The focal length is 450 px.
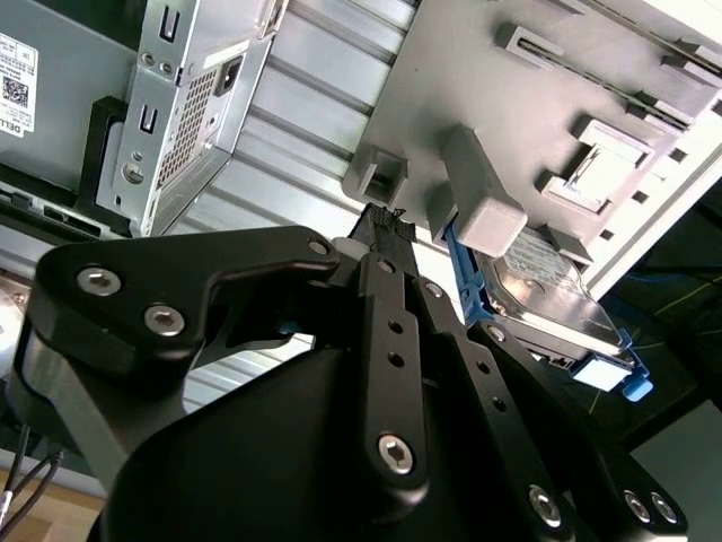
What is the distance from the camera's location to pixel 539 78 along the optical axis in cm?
31.5

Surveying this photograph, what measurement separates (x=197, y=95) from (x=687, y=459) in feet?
6.324

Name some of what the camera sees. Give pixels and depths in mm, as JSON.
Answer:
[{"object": "grey fixture", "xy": [486, 67], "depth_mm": 314}]

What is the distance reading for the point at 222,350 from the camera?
0.319 feet

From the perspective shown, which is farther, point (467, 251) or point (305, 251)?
point (467, 251)

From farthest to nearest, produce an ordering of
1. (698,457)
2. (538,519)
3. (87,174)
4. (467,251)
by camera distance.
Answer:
(698,457) → (467,251) → (87,174) → (538,519)

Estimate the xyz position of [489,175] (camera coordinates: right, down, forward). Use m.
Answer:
(0.073, -0.052, 0.251)

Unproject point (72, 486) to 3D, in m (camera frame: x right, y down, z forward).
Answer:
(-0.590, 0.447, 0.909)

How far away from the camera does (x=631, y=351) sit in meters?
0.273

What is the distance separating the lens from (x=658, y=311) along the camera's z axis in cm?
138.8

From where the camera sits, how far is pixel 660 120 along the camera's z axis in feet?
0.995

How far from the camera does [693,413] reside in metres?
1.551

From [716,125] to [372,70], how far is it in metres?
0.262

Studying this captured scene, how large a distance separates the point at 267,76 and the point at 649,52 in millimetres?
267

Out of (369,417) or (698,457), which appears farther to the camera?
(698,457)

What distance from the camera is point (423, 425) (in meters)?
0.072

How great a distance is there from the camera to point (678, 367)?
1.518 m
